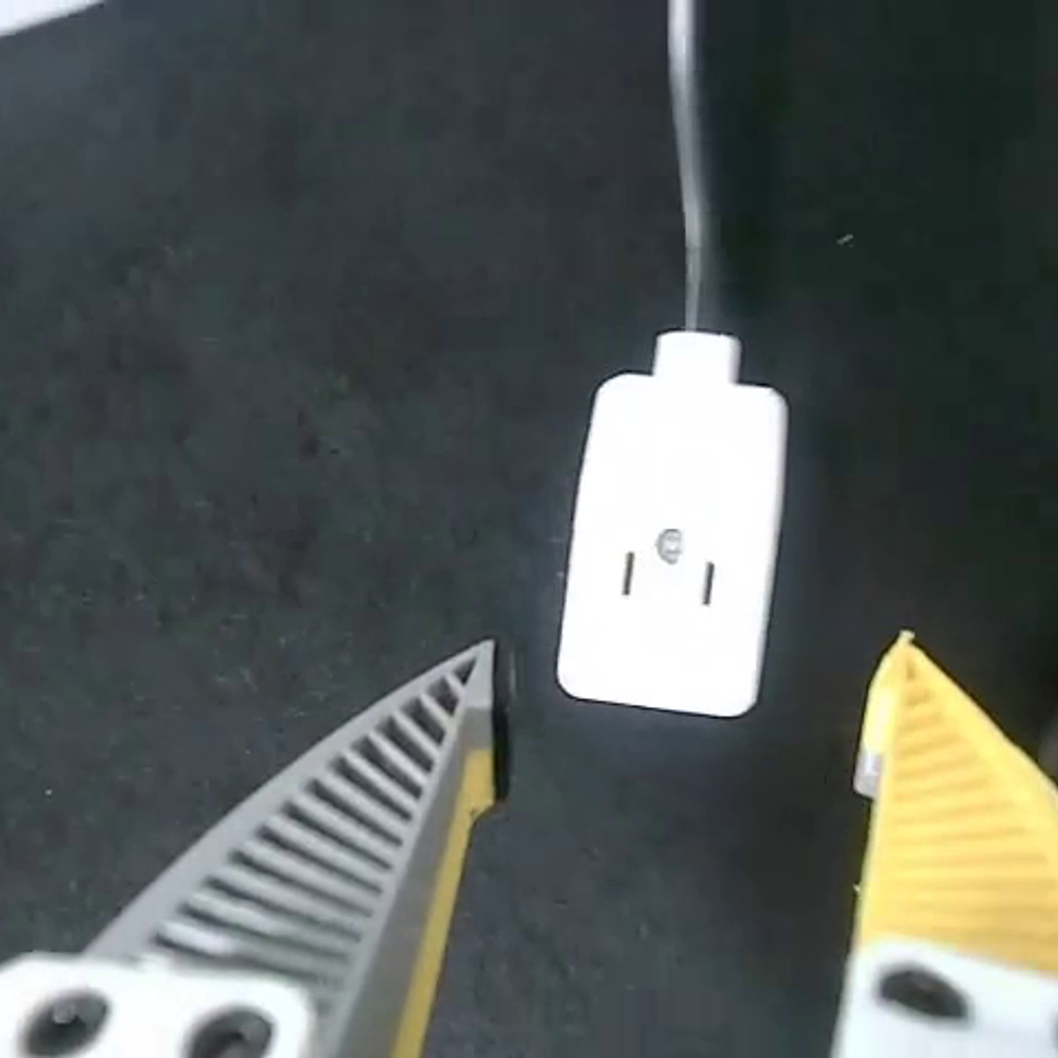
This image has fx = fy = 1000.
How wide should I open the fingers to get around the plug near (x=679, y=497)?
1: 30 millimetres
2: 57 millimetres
1: 30 millimetres
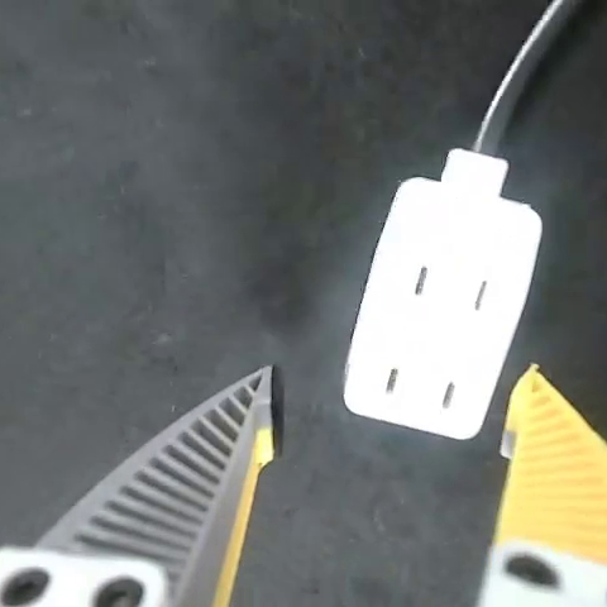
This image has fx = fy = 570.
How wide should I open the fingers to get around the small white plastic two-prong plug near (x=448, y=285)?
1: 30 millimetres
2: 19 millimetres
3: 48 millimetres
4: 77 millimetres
1: 30 millimetres
